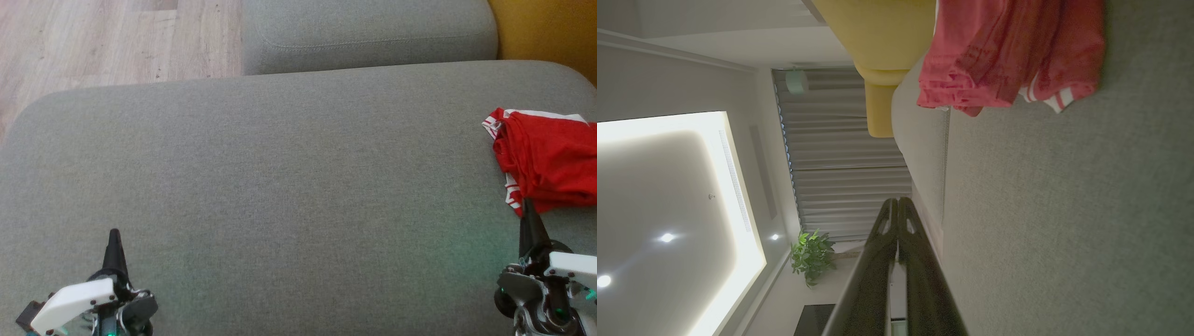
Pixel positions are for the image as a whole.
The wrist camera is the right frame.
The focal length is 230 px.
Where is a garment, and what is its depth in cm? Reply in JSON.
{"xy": [1007, 51], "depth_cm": 11.9}
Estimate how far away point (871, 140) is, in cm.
374.5
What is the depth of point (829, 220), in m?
4.155
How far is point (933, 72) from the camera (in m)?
0.169
